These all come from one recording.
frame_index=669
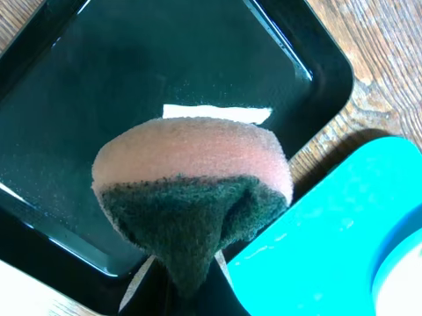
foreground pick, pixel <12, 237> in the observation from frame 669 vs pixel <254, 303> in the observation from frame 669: pixel <12, 237> in the observation from frame 669
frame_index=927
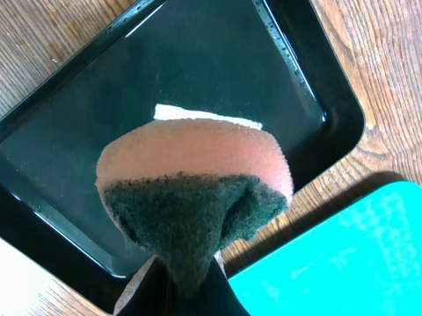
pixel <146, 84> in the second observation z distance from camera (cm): 22.1
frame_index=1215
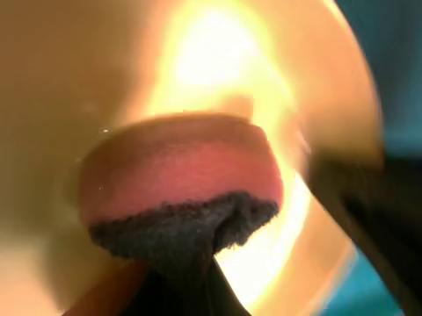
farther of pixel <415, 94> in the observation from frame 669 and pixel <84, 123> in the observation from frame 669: pixel <415, 94> in the observation from frame 669
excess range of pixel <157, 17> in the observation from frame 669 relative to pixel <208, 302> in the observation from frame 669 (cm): 14.2
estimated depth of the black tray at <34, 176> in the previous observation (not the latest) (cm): 21.8
